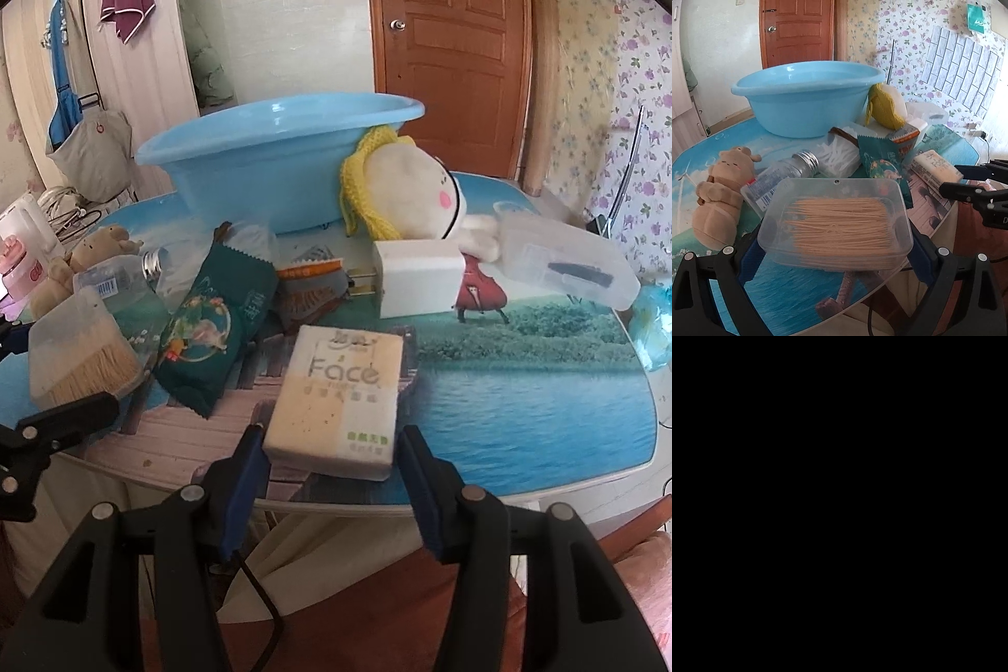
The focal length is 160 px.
Query: Work out which of the silver cap @ (807, 161) and the picture-print table @ (787, 289) is closer to the camera.
Result: The picture-print table, I think.
Query: Kindly provide the distance between the brown plush bear @ (718, 197) and the light blue basin @ (805, 113).
Result: Roughly 13 cm.
Query: Please compute the straight-line distance between the picture-print table @ (787, 289) and the silver cap @ (807, 161).
Result: Around 12 cm, point to point.
Query: Can you tell how far the light blue basin @ (805, 113) is from the camera?
Result: Roughly 18 cm.
Query: How much distance separates the camera from the brown plush bear @ (718, 197)?
Result: The brown plush bear @ (718, 197) sits about 10 cm away.
Query: Compared with the spot at pixel (851, 160), is the spot at pixel (761, 283) farther from the camera? True or false?
Result: false
Query: Which is closer to where the photo was taken from, the spot at pixel (942, 204) or the spot at pixel (883, 79)?
Result: The spot at pixel (942, 204) is the nearer one.
